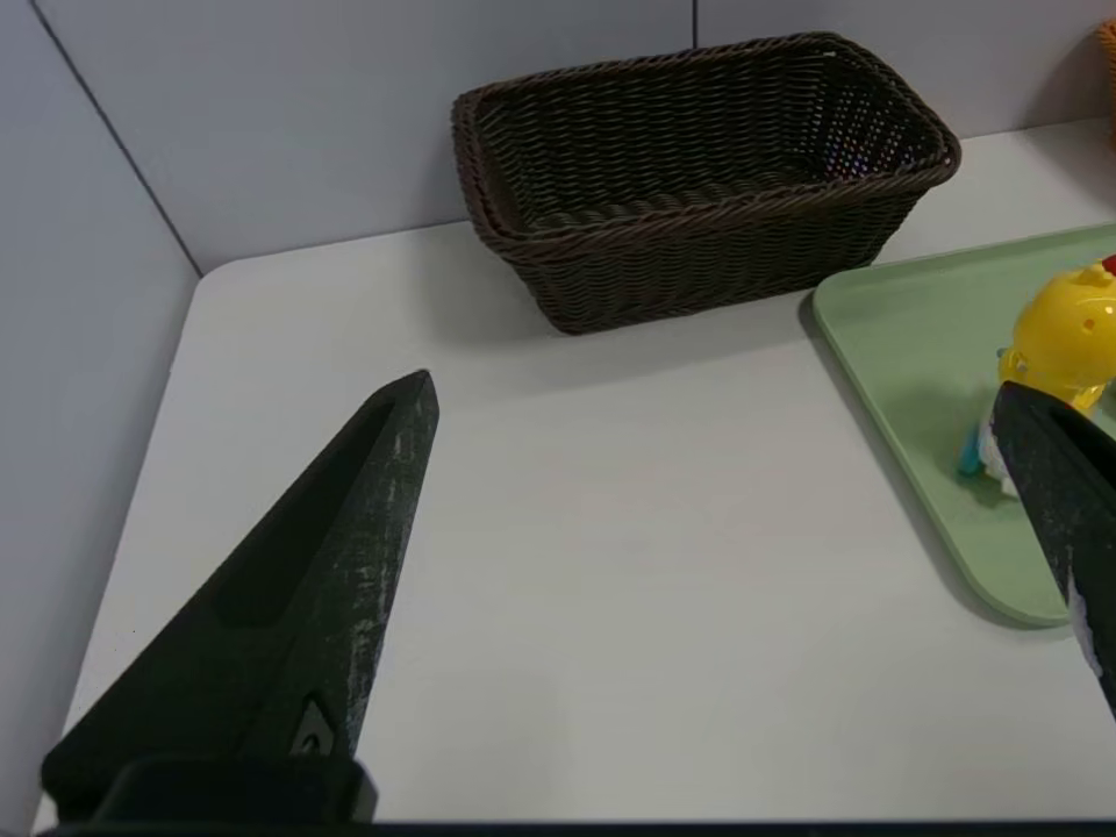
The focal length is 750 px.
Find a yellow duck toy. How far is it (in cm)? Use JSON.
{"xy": [1077, 333], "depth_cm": 32.2}
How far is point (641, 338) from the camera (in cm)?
49.4
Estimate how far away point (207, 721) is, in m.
0.06
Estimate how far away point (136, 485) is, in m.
0.45
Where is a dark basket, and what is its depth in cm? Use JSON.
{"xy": [688, 178], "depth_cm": 58.7}
